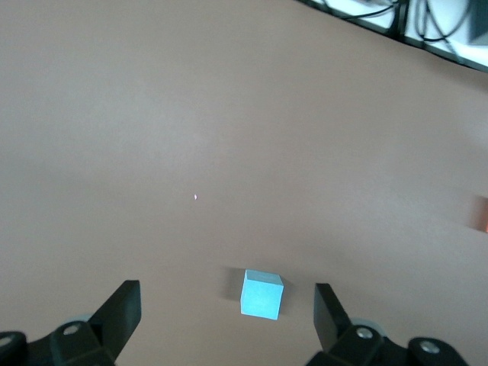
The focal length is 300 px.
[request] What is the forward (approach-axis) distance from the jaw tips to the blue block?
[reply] 30.9 cm
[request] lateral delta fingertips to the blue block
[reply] right 3.5 cm
